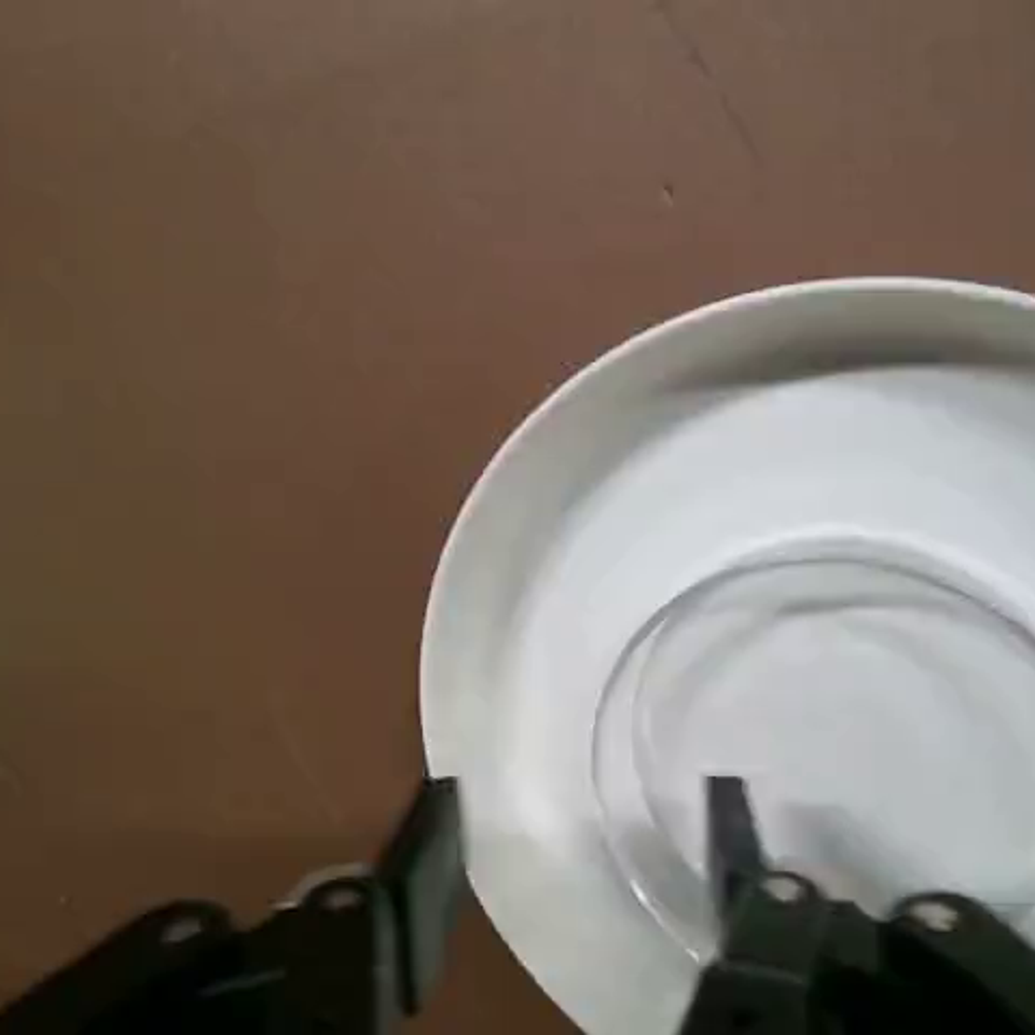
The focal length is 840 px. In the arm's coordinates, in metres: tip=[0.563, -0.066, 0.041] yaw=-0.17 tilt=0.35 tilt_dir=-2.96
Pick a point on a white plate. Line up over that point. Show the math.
White plate: pixel (1010, 440)
Spot straight below the gripper: (643, 731)
Error right in the picture ≈ 0.070 m
Error up in the picture ≈ 0.068 m
Picture right, in the arm's axes = (cos(yaw), sin(yaw)) = (cos(-0.17), sin(-0.17)) = (0.986, -0.169)
Picture up, in the arm's axes = (-sin(yaw), cos(yaw)) = (0.169, 0.986)
Move = error right × picture right + error up × picture up = 0.070 × (0.986, -0.169) + 0.068 × (0.169, 0.986) = (0.081, 0.055) m
New position = tip + move = (0.563, -0.066) + (0.081, 0.055) = (0.644, -0.011) m
Distance to move = √(0.081² + 0.055²) = 0.098 m
Lined up to begin with (within 0.02 m)? 0.098 ≥ 0.02, so no
